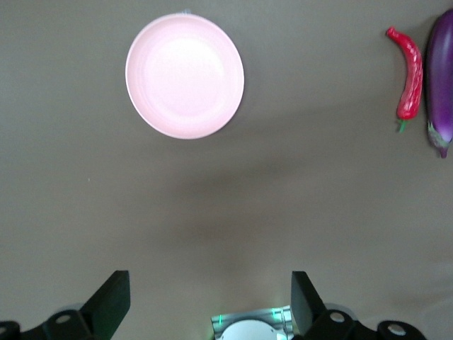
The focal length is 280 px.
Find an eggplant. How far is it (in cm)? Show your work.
Location: (439, 57)
Endpoints: (439, 18), (439, 151)
Size in pixels = 151 − 18 = 133 px
Actual size ≈ 22.9 cm
Depth = focal length × actual size ÷ size in pixels = 280 × 22.9 ÷ 133 = 48.2 cm
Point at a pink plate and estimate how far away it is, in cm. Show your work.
Location: (185, 71)
Endpoints: (156, 19), (212, 132)
Size in pixels = √((212 − 156)² + (132 − 19)²) = 126 px
Actual size ≈ 20.0 cm
Depth = focal length × actual size ÷ size in pixels = 280 × 20.0 ÷ 126 = 44.4 cm
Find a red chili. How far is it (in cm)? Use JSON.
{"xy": [409, 102], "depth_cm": 47.5}
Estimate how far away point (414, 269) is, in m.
0.621
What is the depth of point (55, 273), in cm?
62.0
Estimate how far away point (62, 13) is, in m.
0.442
